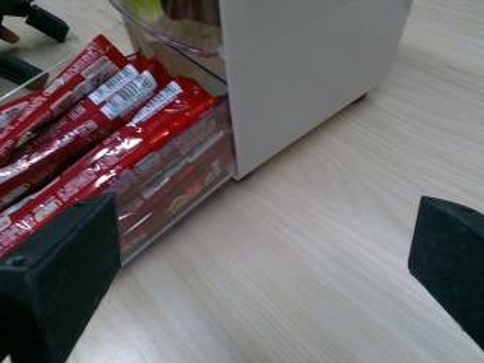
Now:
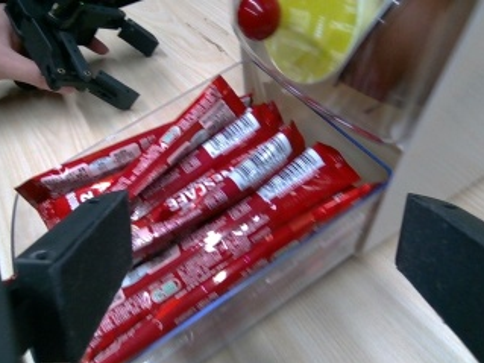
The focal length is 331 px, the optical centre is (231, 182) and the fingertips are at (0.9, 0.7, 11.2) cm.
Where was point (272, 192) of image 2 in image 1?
[138, 118]
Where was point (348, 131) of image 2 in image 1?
[195, 58]
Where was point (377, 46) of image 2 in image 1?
out of view
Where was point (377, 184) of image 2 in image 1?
[219, 97]
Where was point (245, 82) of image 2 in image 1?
[131, 43]
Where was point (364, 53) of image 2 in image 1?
out of view
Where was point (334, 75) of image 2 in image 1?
[161, 5]
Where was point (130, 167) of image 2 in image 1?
[16, 117]
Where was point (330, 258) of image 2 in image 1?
[208, 180]
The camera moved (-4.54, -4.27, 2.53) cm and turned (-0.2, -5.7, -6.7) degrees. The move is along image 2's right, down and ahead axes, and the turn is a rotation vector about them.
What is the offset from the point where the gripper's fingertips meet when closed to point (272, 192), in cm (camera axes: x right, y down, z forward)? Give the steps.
In image 1: (138, 118)
Lens distortion: small
With the camera's turn undone = (138, 118) rotated by (0.2, 5.7, 6.7) degrees = (180, 110)
Shift in x = 180 - 272 = -92 px
Pixels from centre = 180 - 231 = -51 px
Depth = (focal length * move right - pixels from centre * move ahead) / shift = (331 * (-4.54) - (-51) * 2.53) / (-92) = (-1502.74 - (-129.03)) / (-92) = -1373.71 / (-92) = 14.9 cm
Right of the camera = (x - centre x) * depth / focal length = (272 - 231) * 14.9 / 331 = 1.8 cm
Down from the camera = (y - centre y) * depth / focal length = (192 - 182) * 14.9 / 331 = 0.5 cm
Offset = (right, down, depth) - fingertips = (1.8, 0.5, 14.9) - (0.9, 0.7, 11.2) = (0.9, -0.2, 3.7) cm
Between the fingers? no
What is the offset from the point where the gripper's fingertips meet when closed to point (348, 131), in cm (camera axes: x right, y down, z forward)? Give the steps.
In image 1: (195, 58)
Lens distortion: small
With the camera's turn undone = (195, 58) rotated by (0.2, 5.7, 6.7) degrees = (243, 56)
Shift in x = 243 - 348 = -105 px
Pixels from centre = 243 - 231 = 12 px
Depth = (focal length * move right - pixels from centre * move ahead) / shift = (331 * (-4.54) - 12 * 2.53) / (-105) = (-1502.74 - 30.36) / (-105) = -1533.1 / (-105) = 14.6 cm
Right of the camera = (x - centre x) * depth / focal length = (348 - 231) * 14.6 / 331 = 5.2 cm
Down from the camera = (y - centre y) * depth / focal length = (131 - 182) * 14.6 / 331 = -2.2 cm
Offset = (right, down, depth) - fingertips = (5.2, -2.2, 14.6) - (0.9, 0.7, 11.2) = (4.3, -2.9, 3.4) cm
Between the fingers? no
